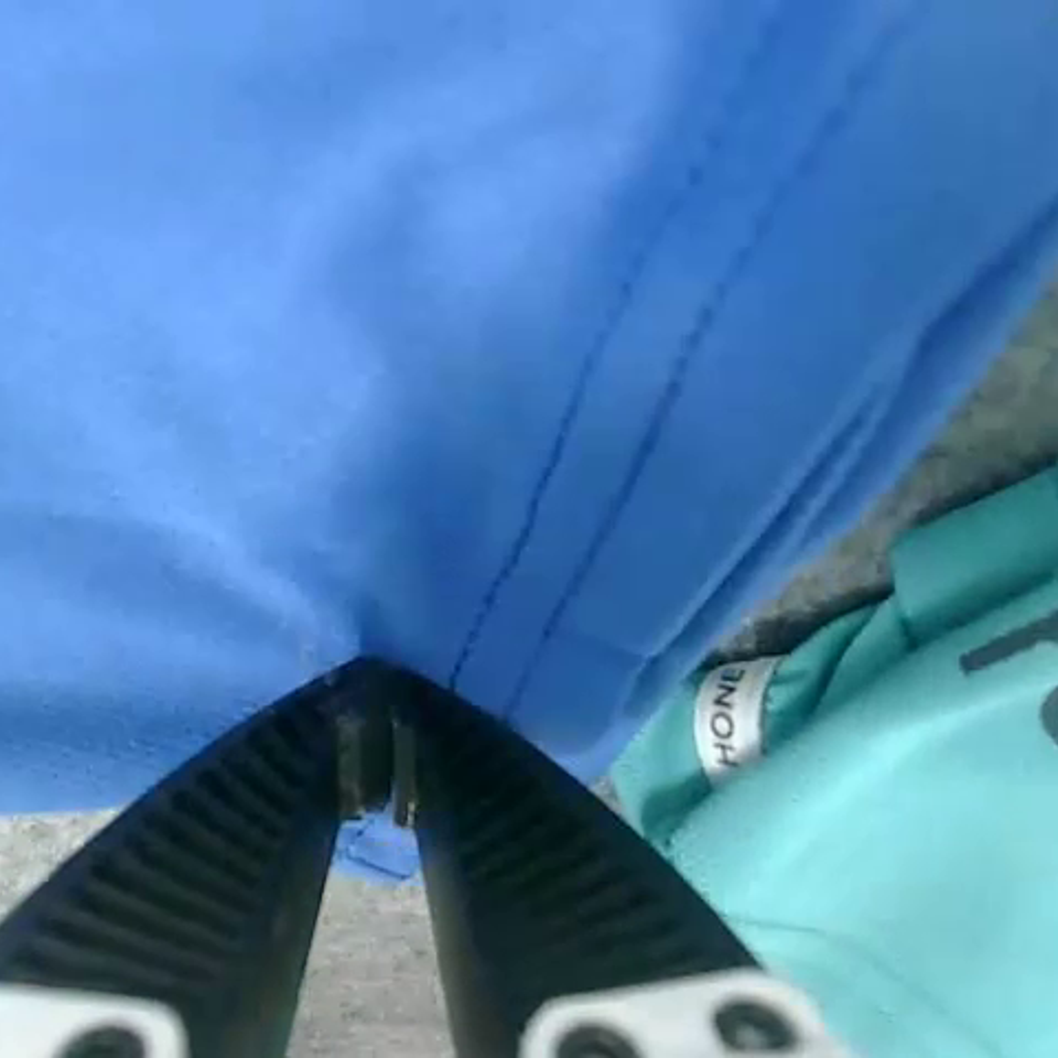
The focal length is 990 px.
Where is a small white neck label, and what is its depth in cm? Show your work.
Location: (735, 717)
Edges: (716, 776), (741, 662)
Size in pixels = sqrt((741 - 716)^2 + (776 - 662)^2) = 117 px
True size ≈ 1.5 cm
Distance from the camera = focal length * true size / size in pixels = 990 * 1.5 / 117 = 12.7 cm
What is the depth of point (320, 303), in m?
0.115
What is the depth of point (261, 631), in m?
0.142
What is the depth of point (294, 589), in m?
0.138
